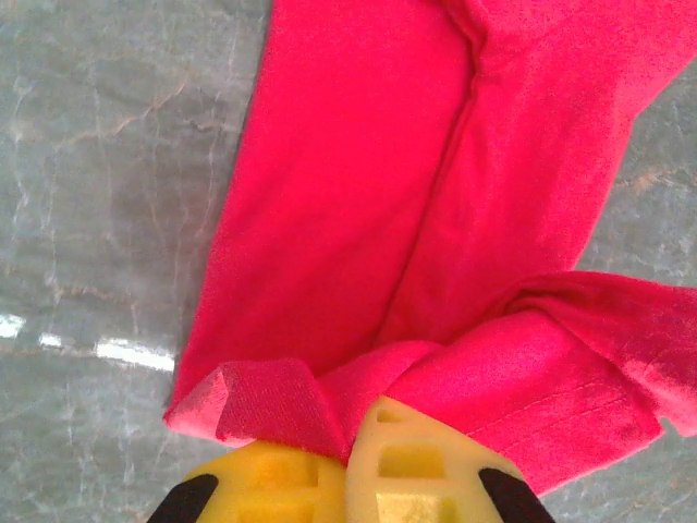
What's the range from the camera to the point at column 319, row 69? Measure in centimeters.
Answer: Estimated at 16.9 cm.
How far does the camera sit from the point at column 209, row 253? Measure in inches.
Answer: Depth: 7.0 in.
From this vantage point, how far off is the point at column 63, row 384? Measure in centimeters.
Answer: About 17.5 cm from the camera.
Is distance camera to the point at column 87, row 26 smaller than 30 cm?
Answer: yes
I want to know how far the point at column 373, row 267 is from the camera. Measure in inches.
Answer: It's 7.9 in away.
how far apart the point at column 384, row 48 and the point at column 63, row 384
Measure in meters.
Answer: Somewhere around 0.192 m.
